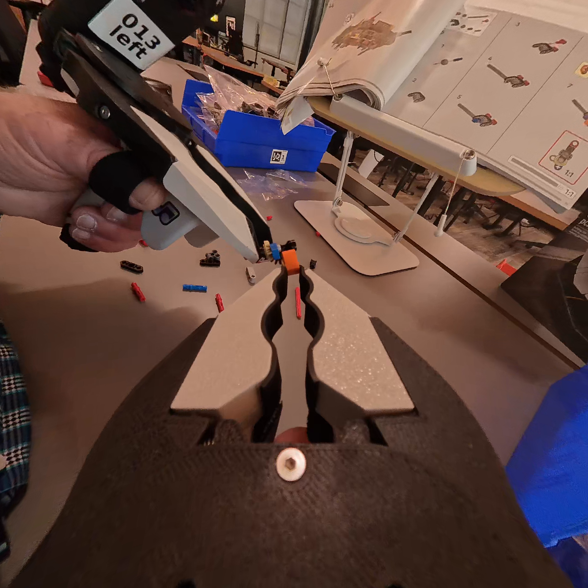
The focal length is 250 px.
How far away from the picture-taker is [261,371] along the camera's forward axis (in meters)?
0.073

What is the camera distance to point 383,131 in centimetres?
32.6

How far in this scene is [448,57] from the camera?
32.4 centimetres

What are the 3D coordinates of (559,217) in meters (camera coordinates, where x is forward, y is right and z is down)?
(1.202, 1.291, -0.372)

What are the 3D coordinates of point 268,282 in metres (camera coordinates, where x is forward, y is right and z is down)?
(0.116, -0.012, -0.005)

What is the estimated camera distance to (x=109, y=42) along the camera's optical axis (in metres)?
0.153

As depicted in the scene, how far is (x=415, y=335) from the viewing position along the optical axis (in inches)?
12.23

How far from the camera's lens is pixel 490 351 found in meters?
0.329

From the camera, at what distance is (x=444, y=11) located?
0.311 metres

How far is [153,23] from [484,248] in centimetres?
356.9

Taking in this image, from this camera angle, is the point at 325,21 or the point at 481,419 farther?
the point at 325,21

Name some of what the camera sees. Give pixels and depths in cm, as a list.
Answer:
- instruction booklet (477, 79): 30.8 cm
- blue pin (194, 288): 26.1 cm
- white stand (354, 245): 42.6 cm
- assembly (277, 250): 15.2 cm

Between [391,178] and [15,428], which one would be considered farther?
[391,178]

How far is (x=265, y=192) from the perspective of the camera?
1.531 feet

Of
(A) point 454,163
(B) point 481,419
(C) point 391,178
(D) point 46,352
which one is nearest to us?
(D) point 46,352

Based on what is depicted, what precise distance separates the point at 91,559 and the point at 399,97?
45.5 cm

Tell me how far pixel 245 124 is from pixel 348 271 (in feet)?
1.154

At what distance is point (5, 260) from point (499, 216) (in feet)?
15.979
